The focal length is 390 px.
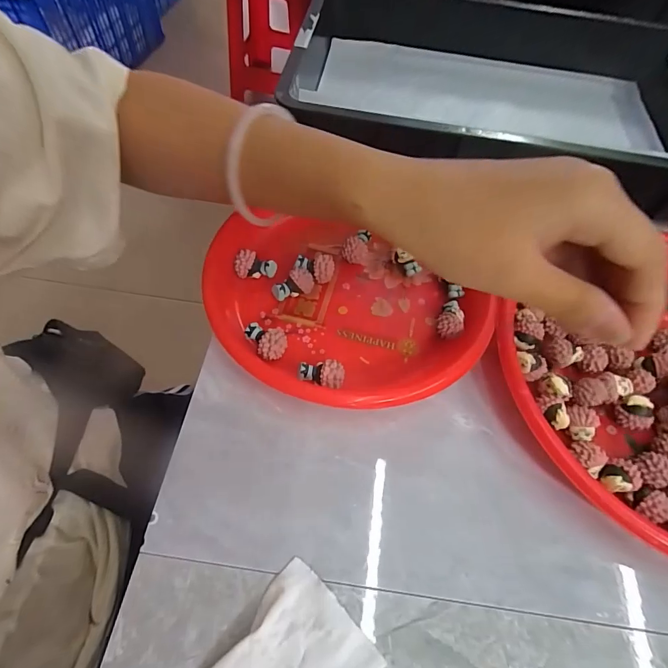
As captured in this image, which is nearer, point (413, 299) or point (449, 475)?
point (449, 475)

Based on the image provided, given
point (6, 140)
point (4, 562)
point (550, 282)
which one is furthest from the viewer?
point (4, 562)

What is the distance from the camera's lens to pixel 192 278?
1210 millimetres

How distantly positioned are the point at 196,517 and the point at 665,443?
10.98 inches

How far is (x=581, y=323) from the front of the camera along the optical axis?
6.51 inches

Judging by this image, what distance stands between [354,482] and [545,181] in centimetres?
17.7

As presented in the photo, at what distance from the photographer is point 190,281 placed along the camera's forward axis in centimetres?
121.7

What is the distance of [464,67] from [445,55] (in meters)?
0.028

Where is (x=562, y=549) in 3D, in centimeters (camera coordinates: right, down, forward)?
(12.7, 11.9, 21.4)

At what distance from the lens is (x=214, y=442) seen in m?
0.231

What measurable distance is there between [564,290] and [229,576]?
8.23 inches

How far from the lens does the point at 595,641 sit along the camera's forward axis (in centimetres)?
19.4

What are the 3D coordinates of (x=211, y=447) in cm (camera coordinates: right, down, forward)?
(-7.3, 6.8, 23.0)

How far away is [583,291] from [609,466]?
124mm

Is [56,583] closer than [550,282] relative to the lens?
No

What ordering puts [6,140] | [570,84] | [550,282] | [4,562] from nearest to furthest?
[550,282], [6,140], [4,562], [570,84]

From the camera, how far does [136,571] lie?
7.69 inches

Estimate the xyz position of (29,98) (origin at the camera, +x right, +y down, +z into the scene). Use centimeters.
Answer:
(-14.7, -11.4, 18.7)

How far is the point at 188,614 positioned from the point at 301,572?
0.187ft

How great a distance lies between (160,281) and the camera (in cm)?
121.6

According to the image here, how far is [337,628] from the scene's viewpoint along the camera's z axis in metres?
0.187

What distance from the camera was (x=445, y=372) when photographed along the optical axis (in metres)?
0.232
